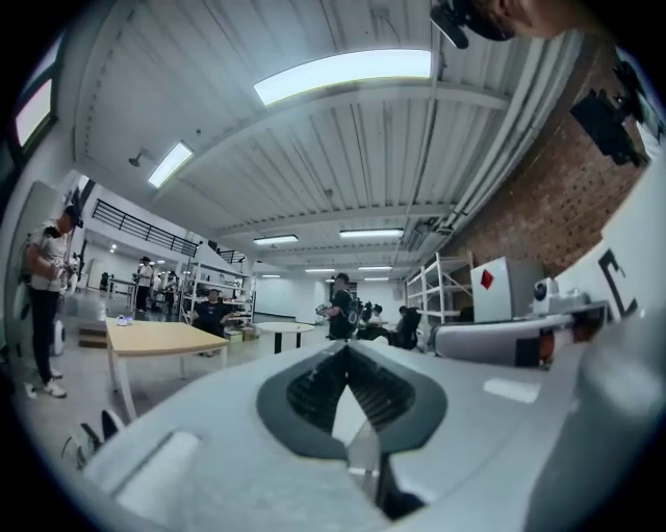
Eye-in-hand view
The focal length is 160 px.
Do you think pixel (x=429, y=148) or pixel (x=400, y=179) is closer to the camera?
Pixel (x=429, y=148).

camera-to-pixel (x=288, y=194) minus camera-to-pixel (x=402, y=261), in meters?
-2.26 m.

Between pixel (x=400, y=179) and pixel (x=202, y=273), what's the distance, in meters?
4.26 m.

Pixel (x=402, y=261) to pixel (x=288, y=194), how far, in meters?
3.67 m.

